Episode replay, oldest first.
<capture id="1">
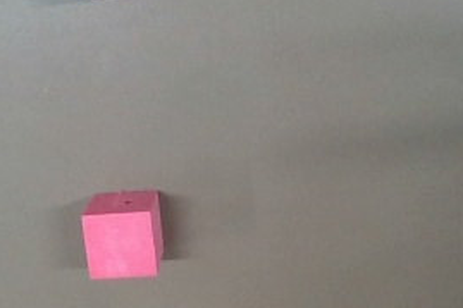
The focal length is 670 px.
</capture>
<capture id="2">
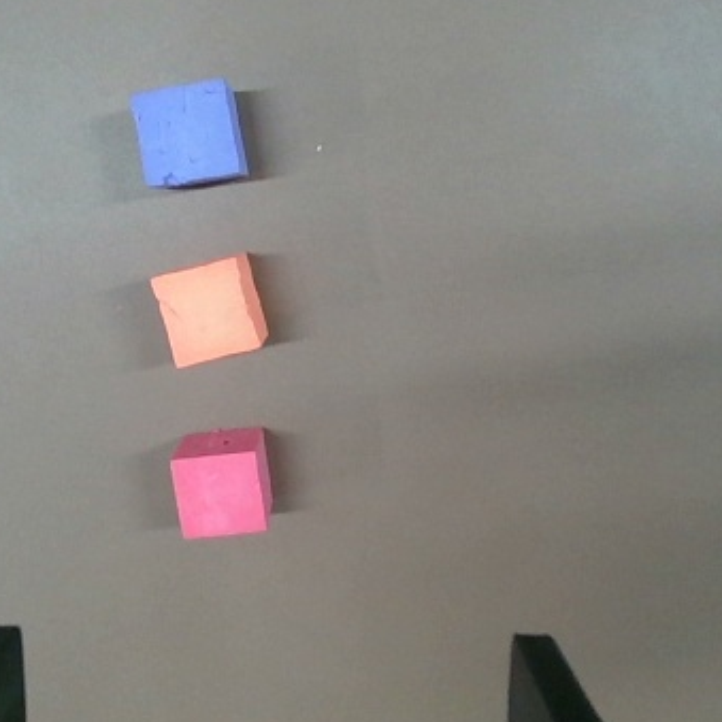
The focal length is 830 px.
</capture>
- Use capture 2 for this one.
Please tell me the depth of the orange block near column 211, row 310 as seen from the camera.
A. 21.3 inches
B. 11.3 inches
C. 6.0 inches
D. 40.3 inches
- A. 21.3 inches
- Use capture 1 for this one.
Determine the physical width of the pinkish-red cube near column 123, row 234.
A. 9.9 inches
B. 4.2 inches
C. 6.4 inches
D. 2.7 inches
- D. 2.7 inches
